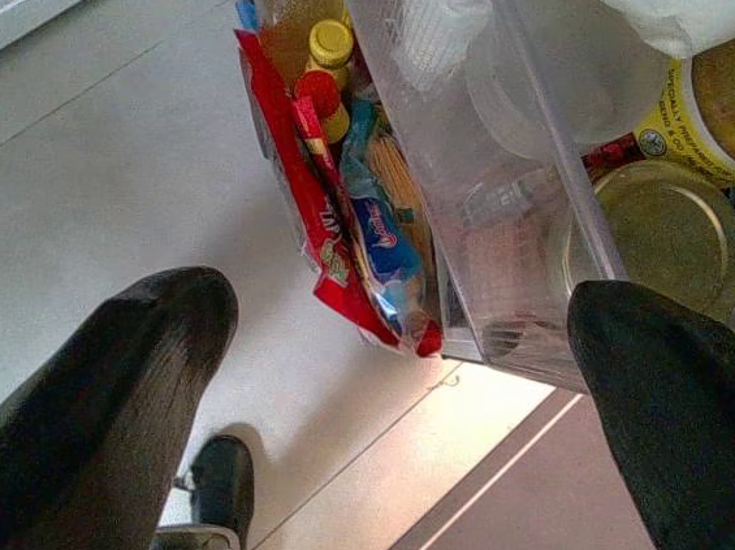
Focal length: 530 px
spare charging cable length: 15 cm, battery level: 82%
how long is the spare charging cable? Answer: 15 cm
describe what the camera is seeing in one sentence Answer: Two dark gripper fingers reach over clear plastic bins holding food packets, bottles and containers, with a pale surface on the left and a dark shoe near the bottom.
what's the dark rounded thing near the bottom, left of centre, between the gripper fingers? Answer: It looks like a black shoe.
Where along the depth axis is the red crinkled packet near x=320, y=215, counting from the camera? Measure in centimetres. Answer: 38.9
